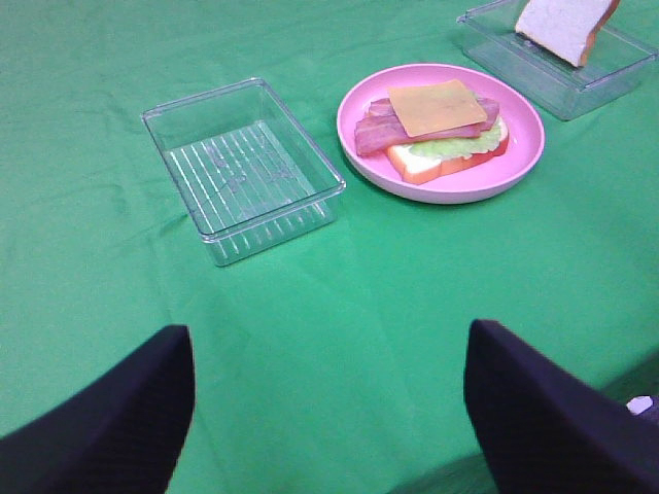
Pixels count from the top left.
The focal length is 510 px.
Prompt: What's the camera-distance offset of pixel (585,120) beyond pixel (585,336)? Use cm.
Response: around 17.4 cm

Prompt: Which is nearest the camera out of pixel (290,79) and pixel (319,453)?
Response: pixel (319,453)

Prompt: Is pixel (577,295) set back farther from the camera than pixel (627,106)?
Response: no

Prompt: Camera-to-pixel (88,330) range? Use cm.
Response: around 40.4 cm

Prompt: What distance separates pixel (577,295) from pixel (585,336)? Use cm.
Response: around 3.7 cm

